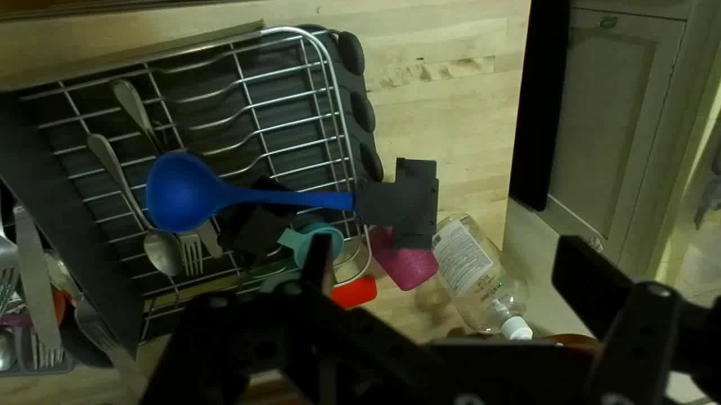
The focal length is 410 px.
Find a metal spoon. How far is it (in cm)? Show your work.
Location: (161, 245)
Edges: (101, 135), (176, 274)
Size in pixels = √((176 − 101)² + (274 − 135)²) = 158 px
True size ≈ 18.8 cm
Distance = focal length × true size ÷ size in pixels = 410 × 18.8 ÷ 158 = 48.8 cm
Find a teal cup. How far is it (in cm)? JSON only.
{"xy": [296, 239], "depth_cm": 51.7}
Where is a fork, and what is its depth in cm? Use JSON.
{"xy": [191, 248], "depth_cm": 53.7}
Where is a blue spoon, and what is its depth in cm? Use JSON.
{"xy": [188, 193], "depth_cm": 43.3}
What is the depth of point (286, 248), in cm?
58.1
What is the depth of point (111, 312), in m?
0.45
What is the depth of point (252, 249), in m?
0.47
